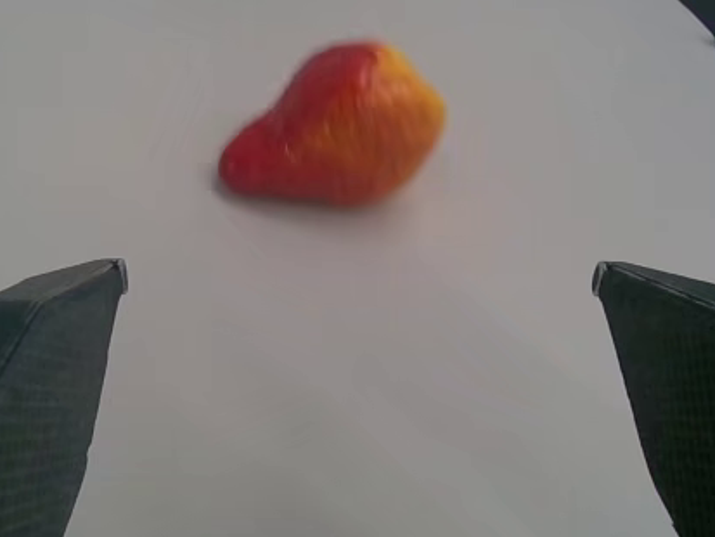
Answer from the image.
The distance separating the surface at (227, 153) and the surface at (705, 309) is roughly 17.8 centimetres.
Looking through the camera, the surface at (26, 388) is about 6.6 centimetres away.
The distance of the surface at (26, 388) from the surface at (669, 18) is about 48.3 centimetres.
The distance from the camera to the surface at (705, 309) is 7.7 centimetres.
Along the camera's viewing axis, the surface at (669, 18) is 45.0 centimetres out.
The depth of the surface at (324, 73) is 21.6 centimetres.
